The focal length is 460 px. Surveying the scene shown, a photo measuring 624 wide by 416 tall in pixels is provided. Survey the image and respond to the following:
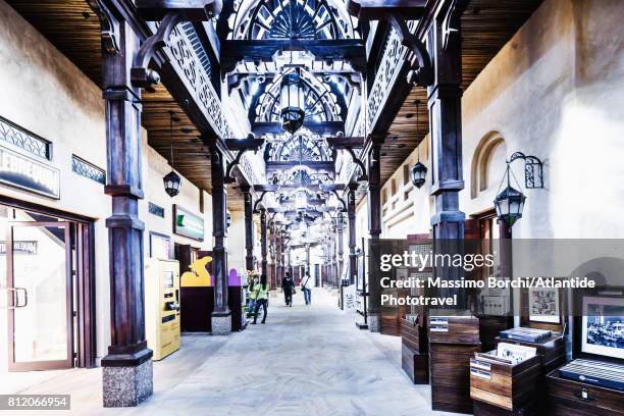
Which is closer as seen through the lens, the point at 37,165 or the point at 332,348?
the point at 37,165

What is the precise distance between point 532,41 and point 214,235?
25.1 ft

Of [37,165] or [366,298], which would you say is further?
[366,298]

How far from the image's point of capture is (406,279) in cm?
863

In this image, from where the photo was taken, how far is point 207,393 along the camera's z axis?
5.67 meters

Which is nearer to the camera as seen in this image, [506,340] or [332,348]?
[506,340]

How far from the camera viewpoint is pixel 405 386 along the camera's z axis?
5.73 m

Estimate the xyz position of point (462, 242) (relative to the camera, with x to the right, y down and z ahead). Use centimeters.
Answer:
(162, 37, 495)

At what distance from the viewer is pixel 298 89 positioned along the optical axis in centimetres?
800

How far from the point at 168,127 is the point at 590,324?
8.01 metres

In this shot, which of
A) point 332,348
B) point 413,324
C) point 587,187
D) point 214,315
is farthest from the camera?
point 214,315

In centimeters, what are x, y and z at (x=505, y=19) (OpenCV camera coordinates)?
(238, -232, 567)

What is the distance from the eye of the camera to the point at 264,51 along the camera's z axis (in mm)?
11086

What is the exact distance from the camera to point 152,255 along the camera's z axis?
420 inches

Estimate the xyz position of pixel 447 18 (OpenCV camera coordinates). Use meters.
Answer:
(1.47, -2.05, 4.99)

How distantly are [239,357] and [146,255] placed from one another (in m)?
3.42

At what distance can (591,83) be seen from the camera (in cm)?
466

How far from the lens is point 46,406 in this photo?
530 centimetres

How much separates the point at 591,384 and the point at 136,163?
4.97m

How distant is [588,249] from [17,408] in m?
6.48

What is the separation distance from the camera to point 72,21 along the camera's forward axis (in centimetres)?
541

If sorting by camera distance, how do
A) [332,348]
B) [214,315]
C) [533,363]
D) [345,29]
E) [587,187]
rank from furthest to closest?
[345,29]
[214,315]
[332,348]
[587,187]
[533,363]

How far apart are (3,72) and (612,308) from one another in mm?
6300
